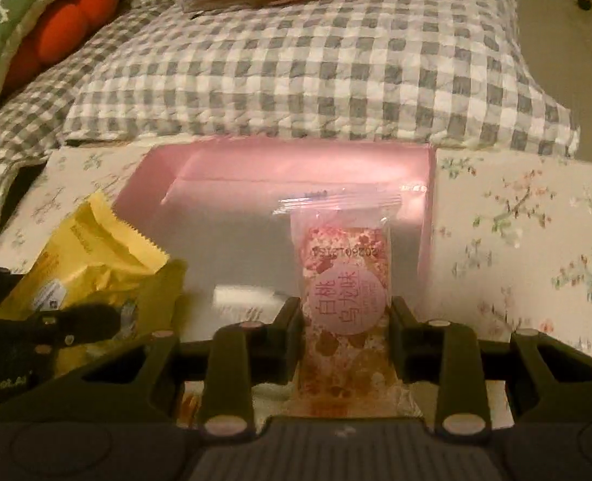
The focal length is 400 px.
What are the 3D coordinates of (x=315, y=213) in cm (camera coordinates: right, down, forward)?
(0.7, -1.0, 15.2)

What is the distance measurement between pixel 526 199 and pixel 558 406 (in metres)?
0.273

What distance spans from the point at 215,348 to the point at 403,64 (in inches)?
12.78

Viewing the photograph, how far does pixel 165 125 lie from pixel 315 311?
38.2 centimetres

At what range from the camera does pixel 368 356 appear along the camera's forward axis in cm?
12.2

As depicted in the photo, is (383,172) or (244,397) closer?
(244,397)

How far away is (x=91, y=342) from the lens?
6.39 inches

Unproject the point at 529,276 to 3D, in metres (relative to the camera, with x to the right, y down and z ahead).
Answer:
(0.159, 0.027, 0.243)

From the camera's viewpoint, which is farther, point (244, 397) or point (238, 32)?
point (238, 32)

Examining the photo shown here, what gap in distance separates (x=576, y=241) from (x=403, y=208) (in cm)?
13.8

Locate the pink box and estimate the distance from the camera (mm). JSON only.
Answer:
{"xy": [293, 171], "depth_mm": 337}

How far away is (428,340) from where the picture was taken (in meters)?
0.096

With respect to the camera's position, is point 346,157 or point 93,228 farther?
point 346,157

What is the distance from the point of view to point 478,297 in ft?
0.804

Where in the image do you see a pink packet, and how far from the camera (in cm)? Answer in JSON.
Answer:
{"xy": [345, 307], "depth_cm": 12.7}

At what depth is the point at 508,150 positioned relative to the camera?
32.0 centimetres

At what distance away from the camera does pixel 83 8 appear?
0.565 m

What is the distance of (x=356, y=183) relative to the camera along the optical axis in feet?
1.064

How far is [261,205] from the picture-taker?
33.9 centimetres
